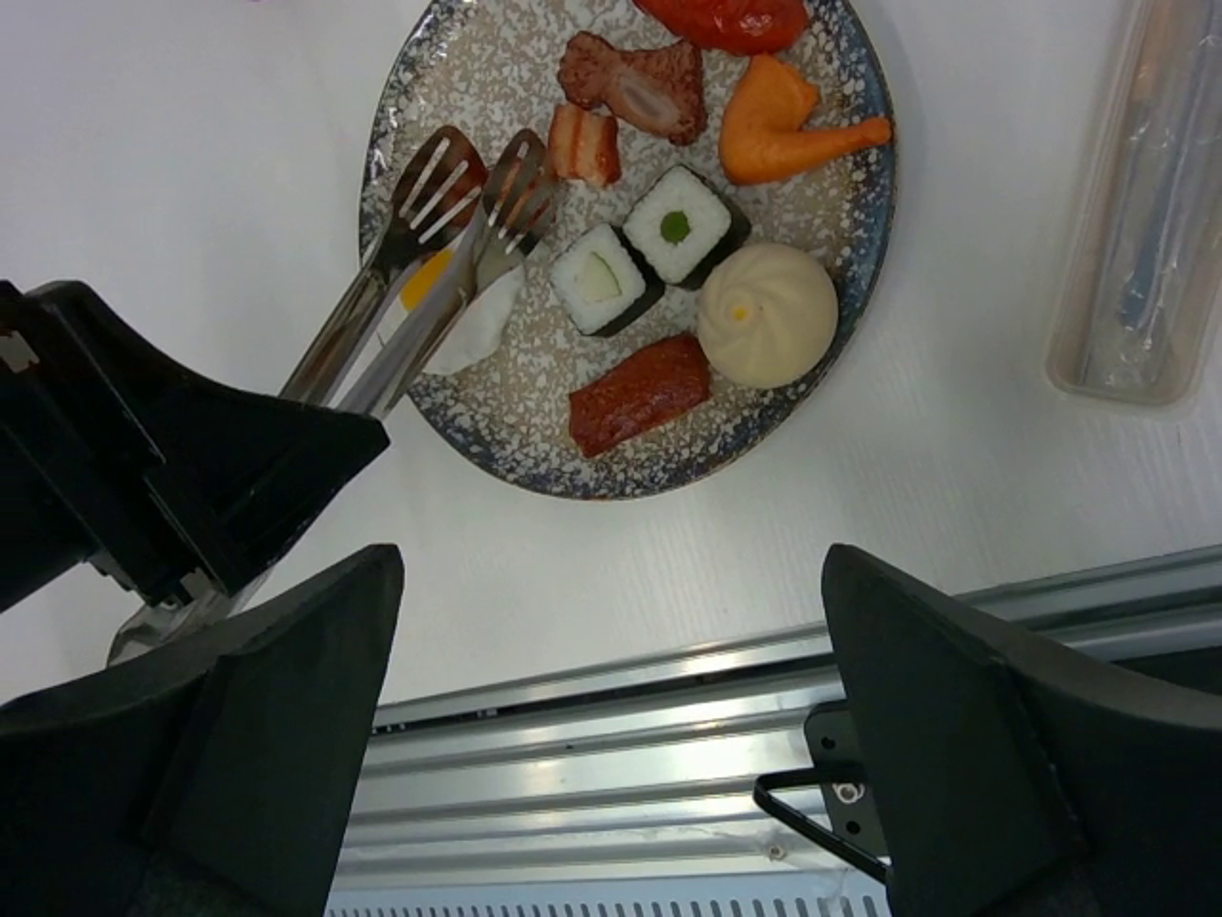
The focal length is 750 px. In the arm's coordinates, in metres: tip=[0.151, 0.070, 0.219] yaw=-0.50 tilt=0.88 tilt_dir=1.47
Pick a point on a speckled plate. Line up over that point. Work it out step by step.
Speckled plate: pixel (478, 65)
Going straight down, the gripper lands at: (812, 472)
Gap right in the image ≈ -0.166 m
Gap up in the image ≈ 0.204 m
Image right, in the arm's axes = (cos(yaw), sin(yaw)) = (cos(-0.50), sin(-0.50)) = (0.878, -0.479)
Image up, in the arm's axes = (-sin(yaw), cos(yaw)) = (0.479, 0.878)
Move = gap right * image right + gap up * image up = -0.166 * (0.878, -0.479) + 0.204 * (0.479, 0.878) = (-0.048, 0.259) m
New position = tip + move = (0.151, 0.070) + (-0.048, 0.259) = (0.103, 0.329) m
Distance to move = sqrt((-0.048)^2 + 0.259^2) = 0.263 m
Lined up to begin with (within 0.02 m)? 0.263 >= 0.02, so no
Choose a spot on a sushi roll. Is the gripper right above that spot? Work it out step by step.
Sushi roll: pixel (684, 228)
Going straight down, the gripper lands at: (812, 472)
Gap right in the image ≈ -0.050 m
Gap up in the image ≈ 0.107 m
Image right, in the arm's axes = (cos(yaw), sin(yaw)) = (cos(-0.50), sin(-0.50)) = (0.878, -0.479)
Image up, in the arm's axes = (-sin(yaw), cos(yaw)) = (0.479, 0.878)
Move = gap right * image right + gap up * image up = -0.050 * (0.878, -0.479) + 0.107 * (0.479, 0.878) = (0.007, 0.118) m
New position = tip + move = (0.151, 0.070) + (0.007, 0.118) = (0.158, 0.188) m
Distance to move = sqrt(0.007^2 + 0.118^2) = 0.118 m
Lined up (within 0.02 m)? 0.118 >= 0.02, so no
